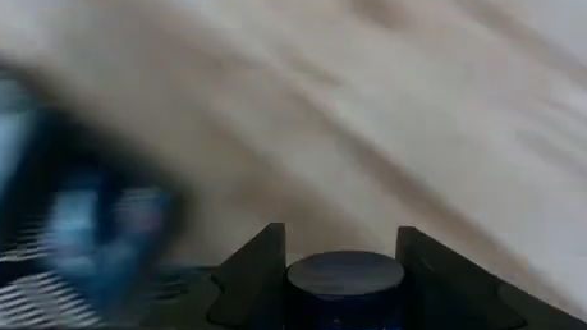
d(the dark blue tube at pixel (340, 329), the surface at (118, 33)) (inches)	11.5
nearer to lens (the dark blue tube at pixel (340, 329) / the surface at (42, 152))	dark blue tube at pixel (340, 329)
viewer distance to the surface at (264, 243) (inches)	3.6
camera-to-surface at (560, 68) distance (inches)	8.2
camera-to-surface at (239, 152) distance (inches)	10.7
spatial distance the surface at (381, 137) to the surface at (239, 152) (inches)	3.6
